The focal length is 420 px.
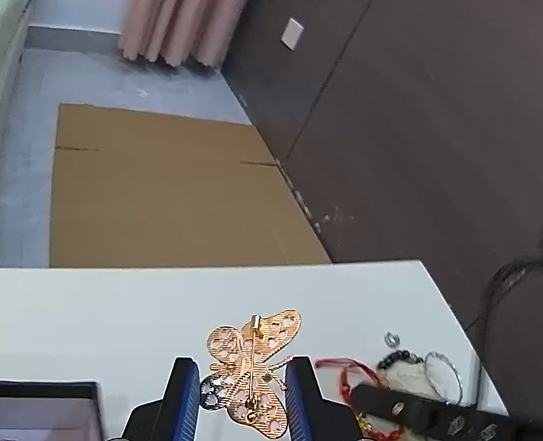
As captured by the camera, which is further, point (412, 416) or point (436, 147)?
point (436, 147)

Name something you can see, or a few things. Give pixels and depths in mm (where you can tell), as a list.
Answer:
- gold butterfly brooch (251, 375): 122 mm
- red cord bracelet (344, 372)
- white table (73, 312): 227 mm

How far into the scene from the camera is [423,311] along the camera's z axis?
0.362m

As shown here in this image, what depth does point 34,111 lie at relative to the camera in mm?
1057

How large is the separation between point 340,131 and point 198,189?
0.399 metres

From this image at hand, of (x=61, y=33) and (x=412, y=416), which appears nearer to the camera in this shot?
(x=412, y=416)

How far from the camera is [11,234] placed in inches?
29.00

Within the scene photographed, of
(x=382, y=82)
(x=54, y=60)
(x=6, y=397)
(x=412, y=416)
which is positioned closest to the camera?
(x=6, y=397)

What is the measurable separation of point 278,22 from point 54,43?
2.762 ft

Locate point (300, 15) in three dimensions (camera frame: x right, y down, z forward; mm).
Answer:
(101, -651, 1218)

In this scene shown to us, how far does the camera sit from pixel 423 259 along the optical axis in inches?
32.37

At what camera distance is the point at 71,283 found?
240 mm

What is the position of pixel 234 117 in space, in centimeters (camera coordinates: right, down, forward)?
(-12.8, -36.7, 145.0)

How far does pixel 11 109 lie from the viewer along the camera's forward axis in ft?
3.355

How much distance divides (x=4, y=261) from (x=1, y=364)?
623 mm

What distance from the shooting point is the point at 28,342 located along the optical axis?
20.0 centimetres

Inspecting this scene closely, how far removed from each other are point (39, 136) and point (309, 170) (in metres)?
0.753

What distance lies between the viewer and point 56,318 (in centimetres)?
21.9
